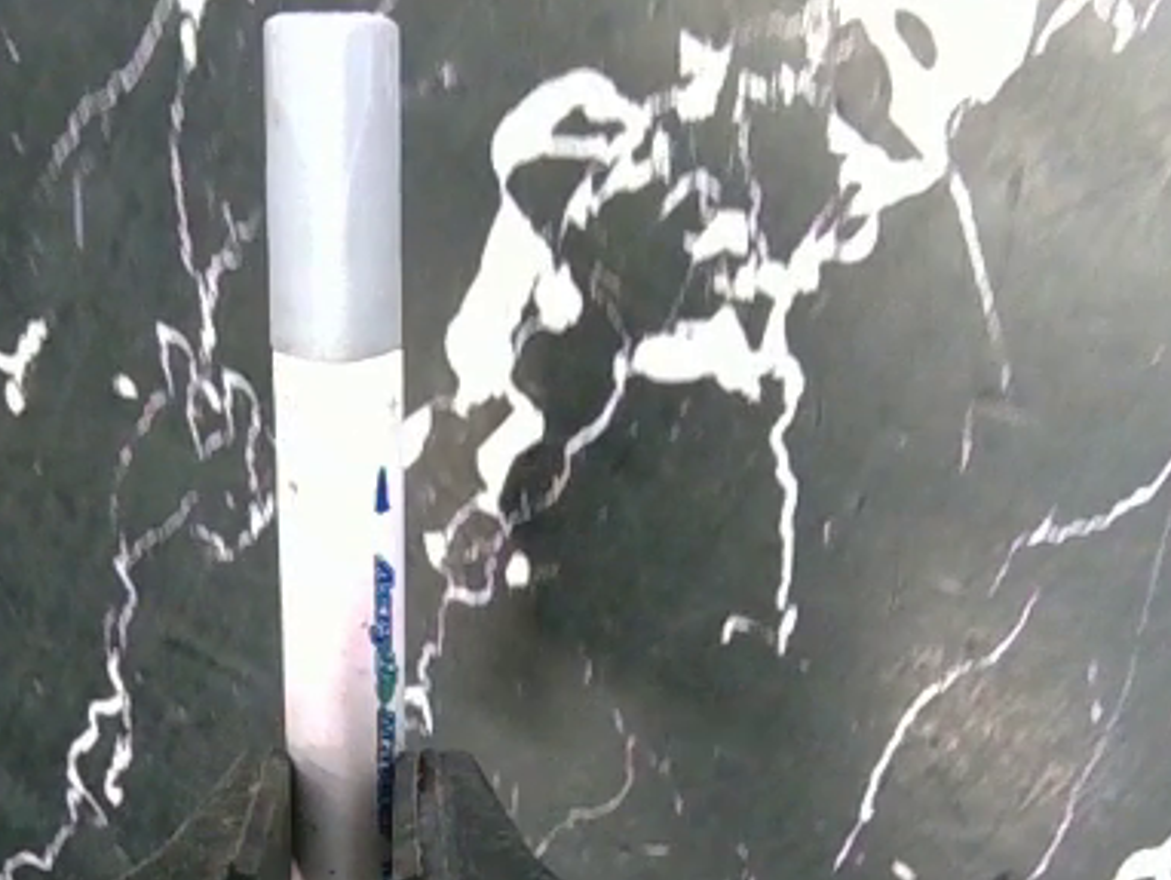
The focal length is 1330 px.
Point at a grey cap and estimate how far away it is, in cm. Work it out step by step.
Position in the image: (335, 50)
Edge pixels: (330, 13), (337, 359)
Size in the image = √((337 - 330)² + (359 - 13)²) = 346 px
True size ≈ 2.9 cm
Distance = focal length · true size / size in the image = 1330 · 2.9 / 346 = 11.1 cm
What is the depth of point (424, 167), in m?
0.198
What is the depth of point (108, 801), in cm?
24.9
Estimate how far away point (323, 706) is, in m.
0.136
